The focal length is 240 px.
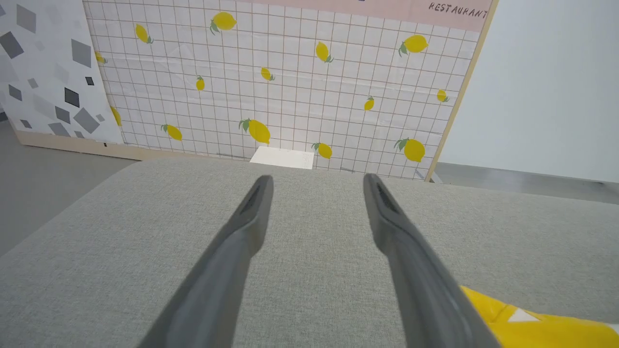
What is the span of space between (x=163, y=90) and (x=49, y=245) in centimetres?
75.1

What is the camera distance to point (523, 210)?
0.35 m

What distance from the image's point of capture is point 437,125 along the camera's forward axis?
2.737ft

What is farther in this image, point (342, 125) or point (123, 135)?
point (123, 135)

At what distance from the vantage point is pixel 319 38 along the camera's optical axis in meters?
0.73

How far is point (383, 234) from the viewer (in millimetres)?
85

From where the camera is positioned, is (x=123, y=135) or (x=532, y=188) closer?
(x=123, y=135)

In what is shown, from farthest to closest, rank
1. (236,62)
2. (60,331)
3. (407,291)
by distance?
(236,62)
(60,331)
(407,291)

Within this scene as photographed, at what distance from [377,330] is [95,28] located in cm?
110.7

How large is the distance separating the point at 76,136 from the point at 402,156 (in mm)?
1376

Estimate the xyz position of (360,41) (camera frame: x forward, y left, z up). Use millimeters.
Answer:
(722, -161, 382)

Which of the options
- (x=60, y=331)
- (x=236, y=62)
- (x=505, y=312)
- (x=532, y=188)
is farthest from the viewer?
(x=532, y=188)

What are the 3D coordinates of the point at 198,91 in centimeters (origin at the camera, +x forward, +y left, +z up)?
(84.2, 39.0, 26.5)

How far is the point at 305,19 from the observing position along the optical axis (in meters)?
0.70

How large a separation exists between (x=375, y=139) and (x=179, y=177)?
692mm

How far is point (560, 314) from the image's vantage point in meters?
0.20

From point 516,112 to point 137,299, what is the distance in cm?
130.6

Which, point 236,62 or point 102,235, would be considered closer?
point 102,235

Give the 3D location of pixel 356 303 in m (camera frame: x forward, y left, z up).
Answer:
(0.204, -0.043, -0.121)

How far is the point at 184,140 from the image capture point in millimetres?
953

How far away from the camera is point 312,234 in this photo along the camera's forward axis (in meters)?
0.27

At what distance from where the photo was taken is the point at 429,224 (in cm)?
30.2

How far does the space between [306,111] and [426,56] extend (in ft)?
1.37
